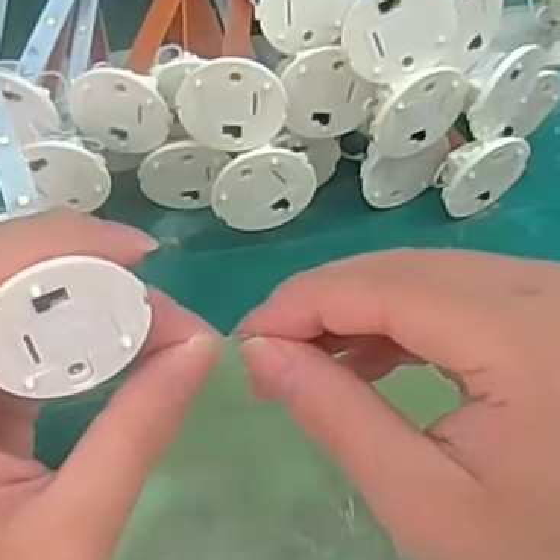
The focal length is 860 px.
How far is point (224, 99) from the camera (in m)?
0.30
